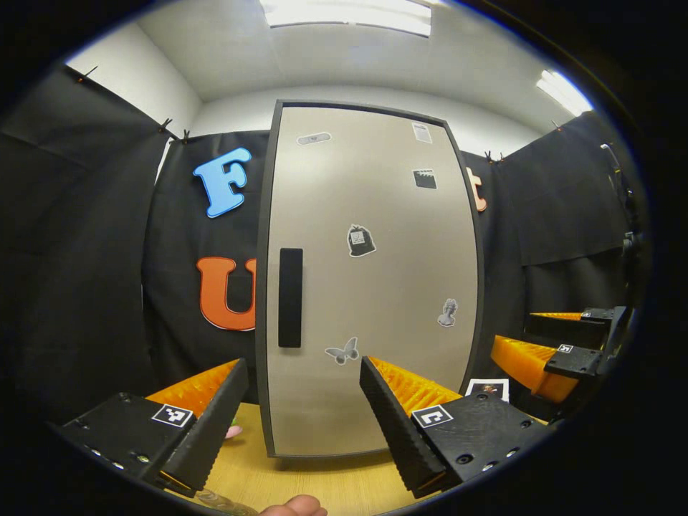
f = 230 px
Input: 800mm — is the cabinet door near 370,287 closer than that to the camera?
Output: Yes.
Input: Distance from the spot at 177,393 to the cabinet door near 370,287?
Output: 280mm.
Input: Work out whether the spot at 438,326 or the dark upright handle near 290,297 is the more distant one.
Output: The spot at 438,326.
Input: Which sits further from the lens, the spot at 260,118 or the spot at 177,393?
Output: The spot at 260,118.
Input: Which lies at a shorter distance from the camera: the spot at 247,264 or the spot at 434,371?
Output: The spot at 434,371.
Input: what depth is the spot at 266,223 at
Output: 307mm.
